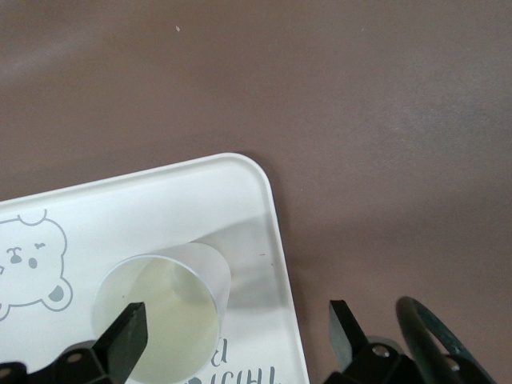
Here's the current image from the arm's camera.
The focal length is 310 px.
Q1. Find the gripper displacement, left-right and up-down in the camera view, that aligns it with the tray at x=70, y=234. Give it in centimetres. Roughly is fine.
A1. left: 15 cm; up: 1 cm

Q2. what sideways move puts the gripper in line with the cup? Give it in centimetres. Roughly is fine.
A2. left: 5 cm

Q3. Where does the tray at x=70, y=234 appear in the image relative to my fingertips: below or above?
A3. above

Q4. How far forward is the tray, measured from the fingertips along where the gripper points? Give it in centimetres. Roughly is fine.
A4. 11 cm

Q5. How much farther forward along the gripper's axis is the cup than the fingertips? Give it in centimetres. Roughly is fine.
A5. 9 cm

